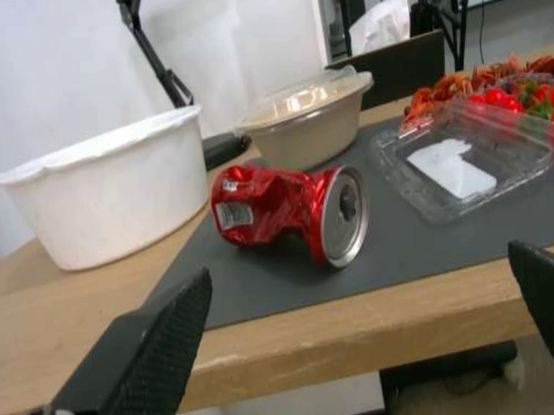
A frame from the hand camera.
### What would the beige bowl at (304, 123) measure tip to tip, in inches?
5.4 inches

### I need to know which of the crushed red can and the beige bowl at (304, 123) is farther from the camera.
the beige bowl

